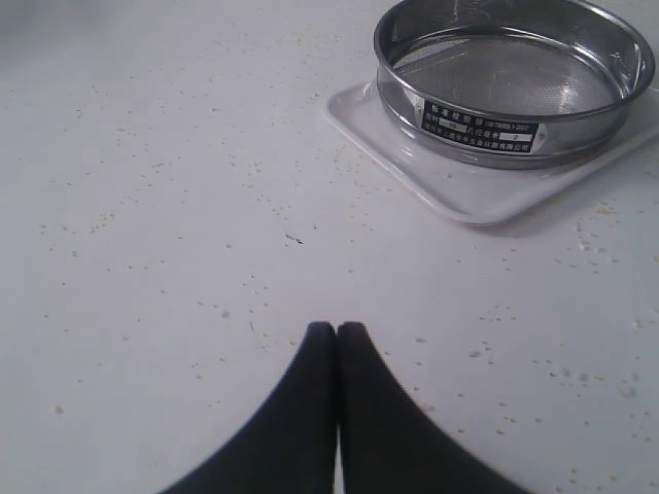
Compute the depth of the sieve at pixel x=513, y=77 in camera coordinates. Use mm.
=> 430 mm or so.
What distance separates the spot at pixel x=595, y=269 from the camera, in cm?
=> 29.4 cm, roughly.
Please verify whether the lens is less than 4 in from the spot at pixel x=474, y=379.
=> No
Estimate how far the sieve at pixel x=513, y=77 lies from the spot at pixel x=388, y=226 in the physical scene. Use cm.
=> Looks like 20.1 cm.
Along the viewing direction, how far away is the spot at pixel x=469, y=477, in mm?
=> I'd estimate 62 mm.
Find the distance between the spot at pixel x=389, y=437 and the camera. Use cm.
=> I'd say 7.2 cm.
